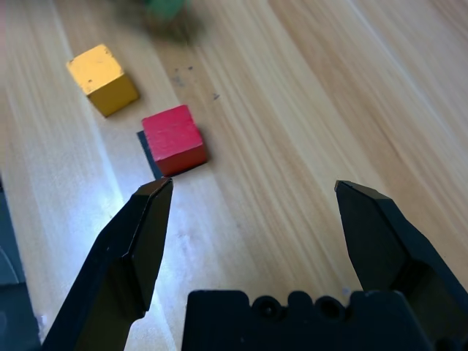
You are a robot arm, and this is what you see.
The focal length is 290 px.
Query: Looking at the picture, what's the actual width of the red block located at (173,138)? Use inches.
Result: 1.6
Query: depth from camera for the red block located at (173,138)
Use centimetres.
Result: 22.7
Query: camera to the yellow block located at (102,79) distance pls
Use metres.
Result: 0.244
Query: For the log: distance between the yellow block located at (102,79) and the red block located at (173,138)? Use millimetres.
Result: 84
